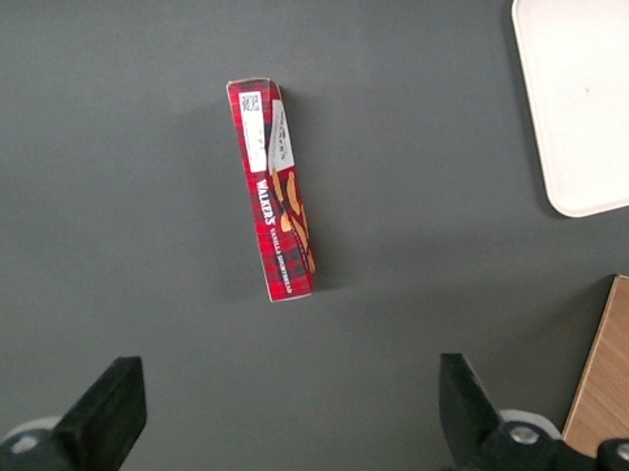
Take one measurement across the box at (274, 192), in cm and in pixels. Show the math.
Actual size: about 20.8 cm
Endpoints: (252, 80), (295, 297)
Apparent size = sqrt((295 - 252)^2 + (297 - 80)^2) = 221 px
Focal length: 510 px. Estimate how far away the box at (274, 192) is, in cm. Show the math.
Distance = focal length * actual size / apparent size = 510 * 20.8 / 221 = 48.0 cm
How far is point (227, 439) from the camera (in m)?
0.612
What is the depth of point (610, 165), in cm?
56.3
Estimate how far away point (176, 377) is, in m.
0.602
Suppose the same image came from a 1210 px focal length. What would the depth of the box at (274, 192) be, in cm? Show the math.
Distance = focal length * actual size / apparent size = 1210 * 20.8 / 221 = 113.9 cm
